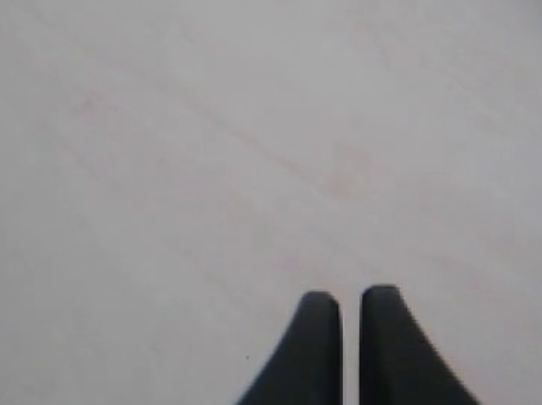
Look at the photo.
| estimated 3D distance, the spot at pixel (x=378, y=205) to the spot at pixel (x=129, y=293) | 11.0 cm. |
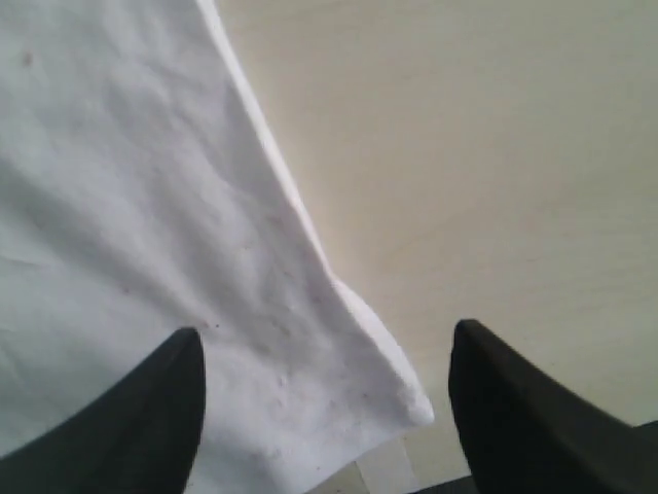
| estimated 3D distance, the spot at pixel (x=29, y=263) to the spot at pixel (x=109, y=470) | 9.5 cm. |
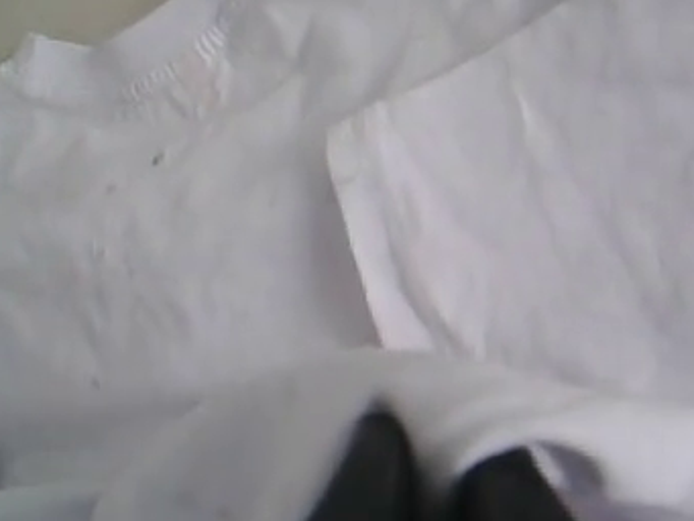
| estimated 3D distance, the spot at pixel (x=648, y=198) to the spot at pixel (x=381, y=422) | 14.4 cm. |
